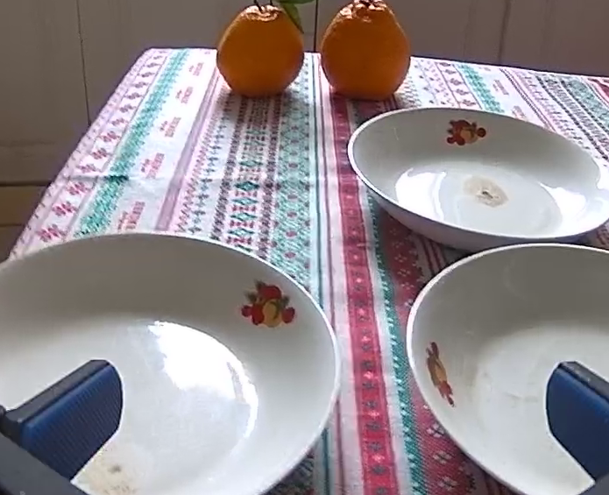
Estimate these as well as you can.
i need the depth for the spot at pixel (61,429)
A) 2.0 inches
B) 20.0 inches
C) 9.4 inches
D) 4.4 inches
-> D
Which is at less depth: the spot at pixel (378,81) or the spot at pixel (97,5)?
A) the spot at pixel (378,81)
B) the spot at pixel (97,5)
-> A
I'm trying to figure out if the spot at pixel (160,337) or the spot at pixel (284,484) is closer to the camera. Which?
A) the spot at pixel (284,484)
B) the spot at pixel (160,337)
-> A
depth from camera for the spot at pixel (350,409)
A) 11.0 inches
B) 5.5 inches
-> A
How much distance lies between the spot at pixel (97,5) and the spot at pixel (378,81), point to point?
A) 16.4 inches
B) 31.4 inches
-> B
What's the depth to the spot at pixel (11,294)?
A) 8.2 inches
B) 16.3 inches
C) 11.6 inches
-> C
